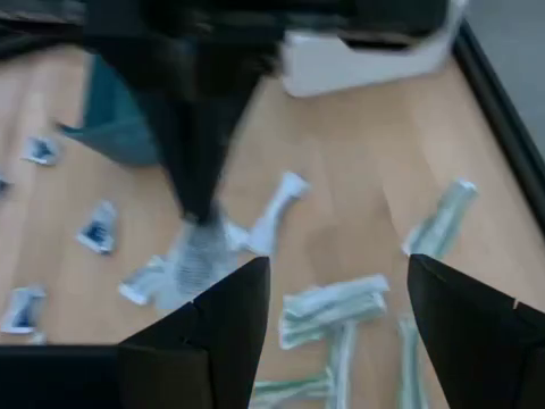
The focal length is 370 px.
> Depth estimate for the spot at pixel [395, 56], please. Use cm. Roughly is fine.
36cm
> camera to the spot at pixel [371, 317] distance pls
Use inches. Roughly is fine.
11in
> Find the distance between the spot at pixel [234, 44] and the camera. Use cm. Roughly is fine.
12cm
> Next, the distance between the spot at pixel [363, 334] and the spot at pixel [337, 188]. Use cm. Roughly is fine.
13cm
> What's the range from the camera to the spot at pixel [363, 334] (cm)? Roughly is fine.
28cm
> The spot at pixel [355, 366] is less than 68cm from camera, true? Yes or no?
yes
